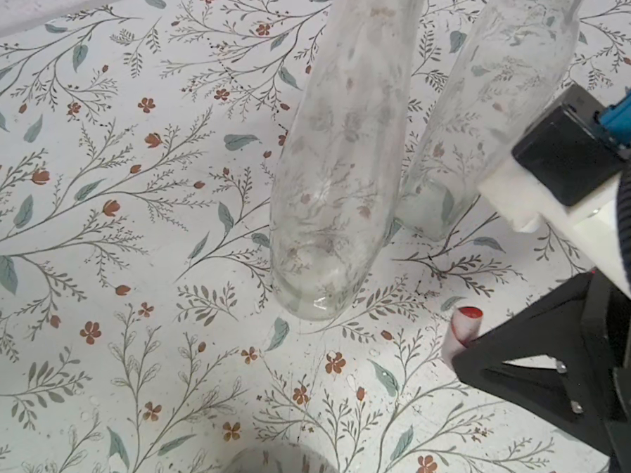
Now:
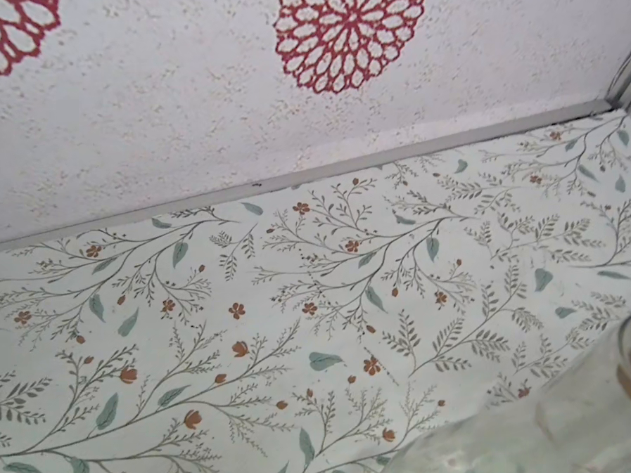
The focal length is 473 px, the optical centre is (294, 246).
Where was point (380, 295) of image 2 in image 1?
[293, 74]
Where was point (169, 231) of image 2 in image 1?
[66, 35]
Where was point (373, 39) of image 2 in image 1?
out of view
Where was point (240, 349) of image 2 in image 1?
[153, 140]
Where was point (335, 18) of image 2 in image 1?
out of view
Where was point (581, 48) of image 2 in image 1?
out of view
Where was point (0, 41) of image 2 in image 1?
out of view
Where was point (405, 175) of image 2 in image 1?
out of view
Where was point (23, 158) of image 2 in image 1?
out of view
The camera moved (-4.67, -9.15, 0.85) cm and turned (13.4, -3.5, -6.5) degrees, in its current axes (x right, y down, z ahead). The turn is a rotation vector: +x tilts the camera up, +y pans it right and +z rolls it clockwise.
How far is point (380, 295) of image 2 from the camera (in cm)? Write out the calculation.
Same point in image 1: (293, 74)
Lens distortion: small, but non-square pixels can throw off triangulation
Depth ≈ 48.2 cm
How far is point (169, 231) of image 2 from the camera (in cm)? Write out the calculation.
Same point in image 1: (66, 35)
Lens distortion: small, but non-square pixels can throw off triangulation
Depth ≈ 52.4 cm
